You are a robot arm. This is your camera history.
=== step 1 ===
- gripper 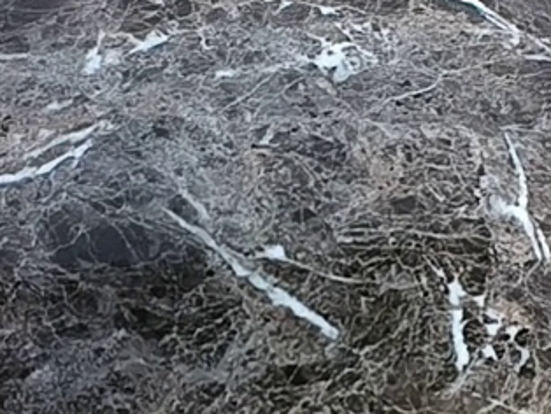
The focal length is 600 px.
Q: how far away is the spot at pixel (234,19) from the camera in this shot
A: 30 centimeters.
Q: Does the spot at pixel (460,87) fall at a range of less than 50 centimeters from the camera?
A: Yes.
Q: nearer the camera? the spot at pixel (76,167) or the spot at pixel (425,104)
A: The spot at pixel (76,167).
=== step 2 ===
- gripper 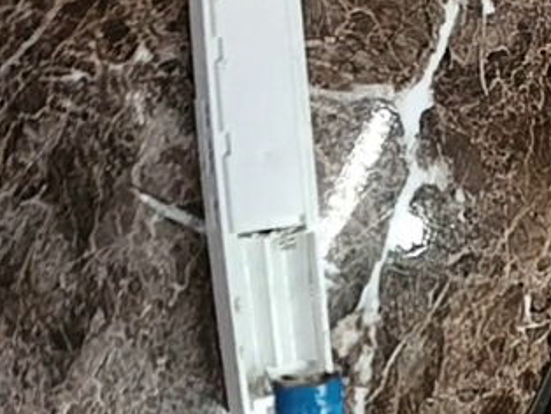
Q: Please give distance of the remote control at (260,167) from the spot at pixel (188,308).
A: 5 centimeters.
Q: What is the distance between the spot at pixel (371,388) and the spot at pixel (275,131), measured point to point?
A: 10 centimeters.
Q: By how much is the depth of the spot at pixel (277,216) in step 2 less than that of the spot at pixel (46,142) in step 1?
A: 8 centimeters.
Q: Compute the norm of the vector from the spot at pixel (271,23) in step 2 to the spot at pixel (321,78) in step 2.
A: 4 centimeters.
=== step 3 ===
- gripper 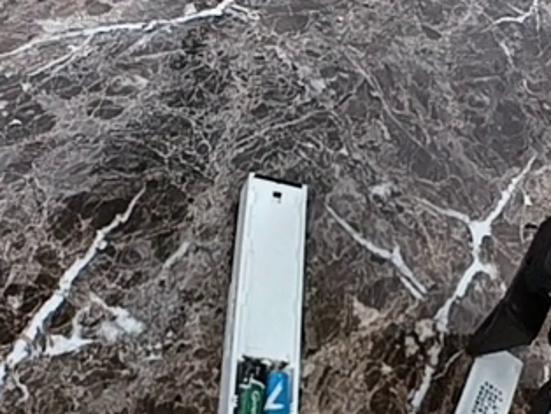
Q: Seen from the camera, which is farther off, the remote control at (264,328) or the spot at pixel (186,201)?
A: The spot at pixel (186,201).
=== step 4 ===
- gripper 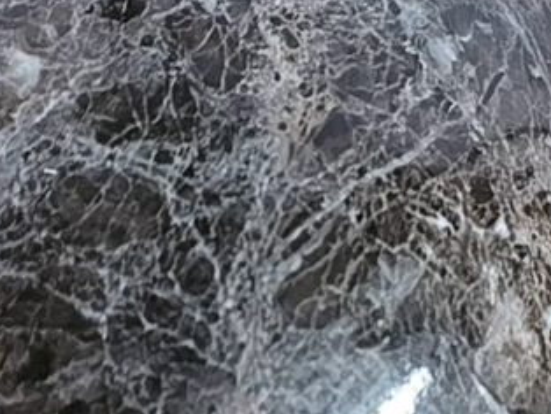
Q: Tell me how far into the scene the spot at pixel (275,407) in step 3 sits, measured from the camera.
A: 23 centimeters.
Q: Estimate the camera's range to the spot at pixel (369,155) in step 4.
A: 14 centimeters.
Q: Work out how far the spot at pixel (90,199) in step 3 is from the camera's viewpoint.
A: 28 centimeters.
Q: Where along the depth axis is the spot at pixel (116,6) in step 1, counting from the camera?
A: 29 centimeters.
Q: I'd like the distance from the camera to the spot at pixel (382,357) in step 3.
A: 28 centimeters.
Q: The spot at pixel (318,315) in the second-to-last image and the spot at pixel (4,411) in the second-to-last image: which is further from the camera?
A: The spot at pixel (318,315) in the second-to-last image.
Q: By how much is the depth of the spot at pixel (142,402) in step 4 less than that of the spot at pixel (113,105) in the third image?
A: 21 centimeters.
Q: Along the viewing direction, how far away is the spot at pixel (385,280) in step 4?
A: 13 centimeters.
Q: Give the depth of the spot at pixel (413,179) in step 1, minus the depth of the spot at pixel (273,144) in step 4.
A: 14 centimeters.
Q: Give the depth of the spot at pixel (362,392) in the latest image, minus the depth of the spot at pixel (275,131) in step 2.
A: -4 centimeters.
